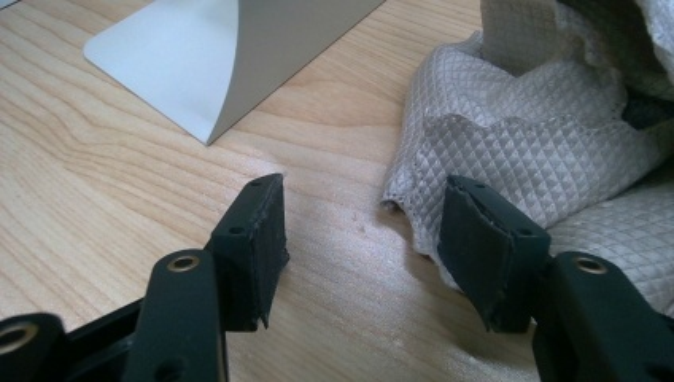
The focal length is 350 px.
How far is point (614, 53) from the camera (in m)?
0.09
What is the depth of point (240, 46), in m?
0.11
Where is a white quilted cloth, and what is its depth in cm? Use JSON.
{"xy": [515, 124], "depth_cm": 9.4}
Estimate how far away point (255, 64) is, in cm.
12.4
